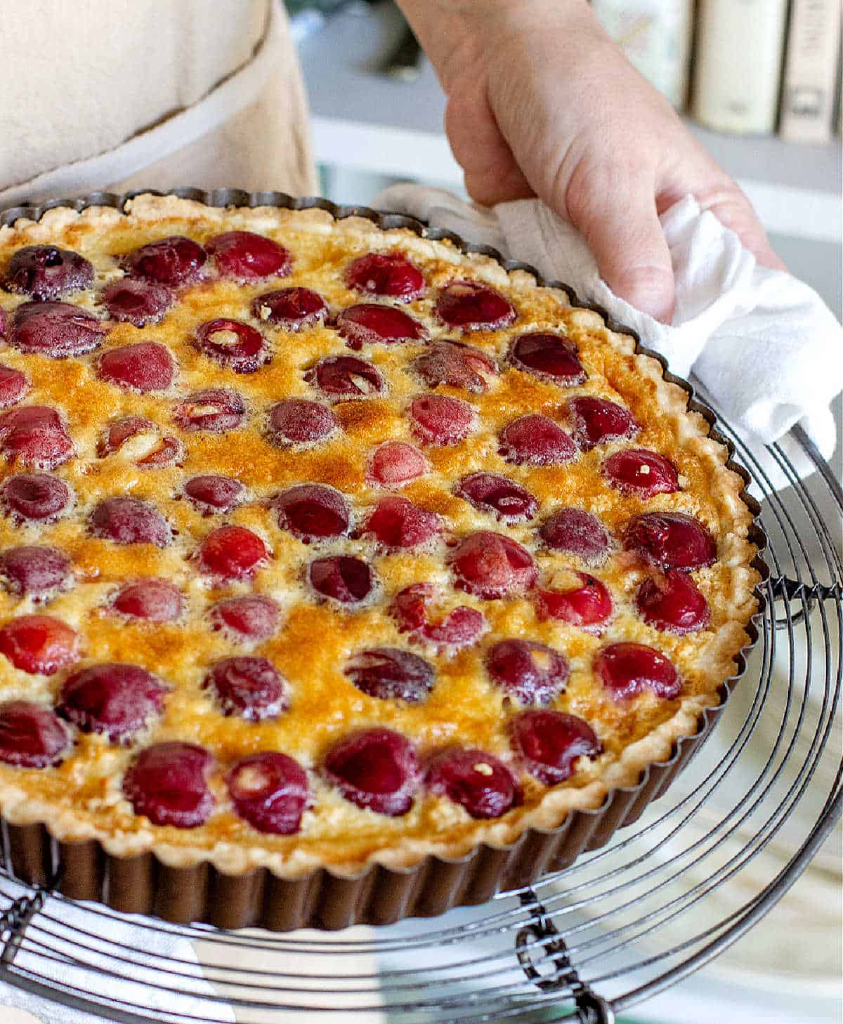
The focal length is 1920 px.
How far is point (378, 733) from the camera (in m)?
0.444
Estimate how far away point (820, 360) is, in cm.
56.4
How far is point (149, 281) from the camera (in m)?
0.563
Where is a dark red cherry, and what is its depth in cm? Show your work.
Position in the image: (112, 699)
Edge pixels: (58, 702), (163, 697)
Apparent size = sqrt((163 - 58)**2 + (702 - 697)**2) = 105 px
True size ~ 2.4 cm
Depth = focal length * true size / apparent size = 1920 * 2.4 / 105 = 43.9 cm
